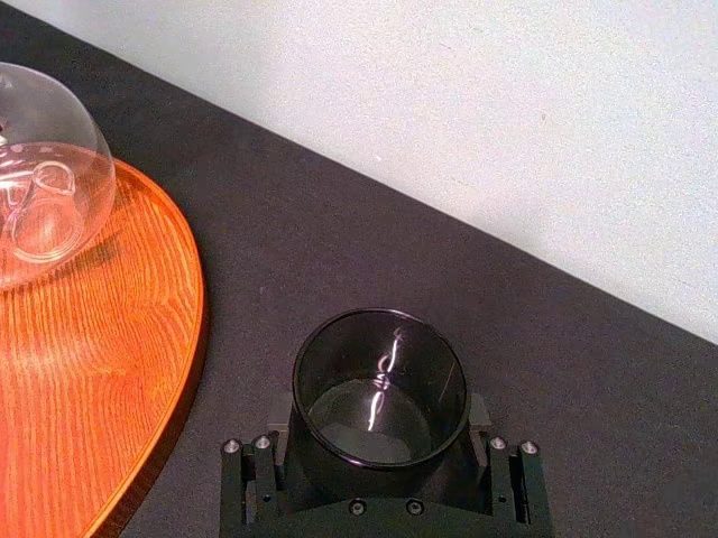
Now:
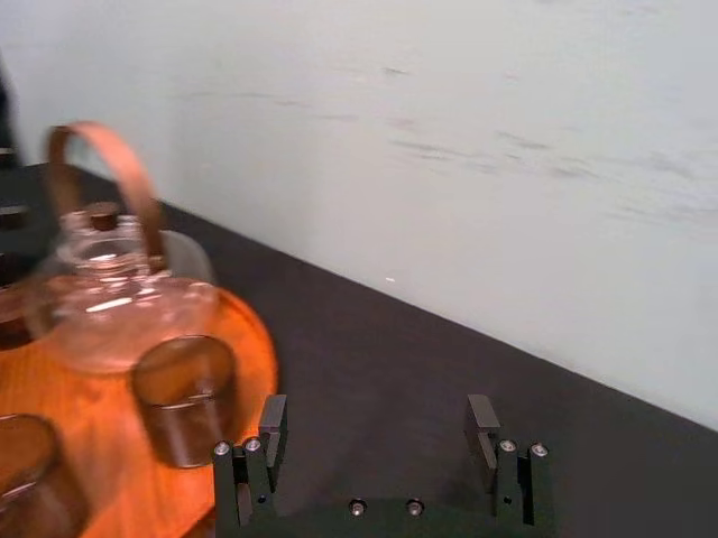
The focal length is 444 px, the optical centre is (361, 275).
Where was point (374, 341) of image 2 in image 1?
[351, 249]
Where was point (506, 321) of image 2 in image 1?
[536, 227]
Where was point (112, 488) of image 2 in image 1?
out of view
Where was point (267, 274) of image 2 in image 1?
[208, 144]
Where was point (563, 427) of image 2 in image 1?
[609, 387]
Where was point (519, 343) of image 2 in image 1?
[549, 258]
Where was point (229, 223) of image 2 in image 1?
[159, 69]
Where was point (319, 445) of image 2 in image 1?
[263, 413]
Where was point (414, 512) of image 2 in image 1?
on the gripper
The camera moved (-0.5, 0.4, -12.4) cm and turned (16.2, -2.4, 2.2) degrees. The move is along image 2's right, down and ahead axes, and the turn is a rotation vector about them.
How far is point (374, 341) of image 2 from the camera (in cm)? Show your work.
In image 1: (351, 249)
Lens distortion: small
Without the rotation = (351, 249) rotated by (-16.2, 2.4, -2.2) degrees = (371, 376)
Disparity in y = 376 - 341 = 35 px
Pixels from centre = 376 - 275 = 101 px
Depth = (focal length * move down - pixels from centre * move ahead) / disparity = (444 * 0.4 - 101 * (-12.4)) / 35 = (177.6 - (-1252.4)) / 35 = 1430 / 35 = 40.9 cm
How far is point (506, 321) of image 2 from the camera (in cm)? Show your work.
In image 1: (536, 227)
Lens distortion: small
Without the rotation = (536, 227) rotated by (-16.2, 2.4, -2.2) degrees = (560, 346)
Disparity in x = 560 - 506 = 54 px
Pixels from centre = 560 - 361 = 199 px
Depth = (focal length * move right - pixels from centre * move ahead) / disparity = (444 * (-0.5) - 199 * (-12.4)) / 54 = (-222 - (-2467.6)) / 54 = 2245.6 / 54 = 41.6 cm
